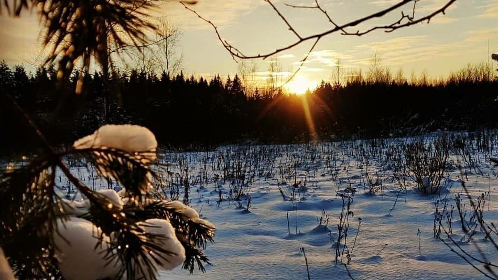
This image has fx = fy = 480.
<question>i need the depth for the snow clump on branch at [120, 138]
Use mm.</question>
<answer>681 millimetres</answer>
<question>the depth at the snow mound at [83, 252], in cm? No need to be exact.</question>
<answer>68 centimetres</answer>
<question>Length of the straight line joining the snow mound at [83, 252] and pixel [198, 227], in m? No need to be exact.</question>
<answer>0.30 metres</answer>
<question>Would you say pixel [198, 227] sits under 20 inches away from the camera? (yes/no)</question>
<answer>No</answer>
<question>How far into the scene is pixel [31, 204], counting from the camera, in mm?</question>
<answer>645 millimetres</answer>
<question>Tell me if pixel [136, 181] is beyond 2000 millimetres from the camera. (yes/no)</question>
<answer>No</answer>
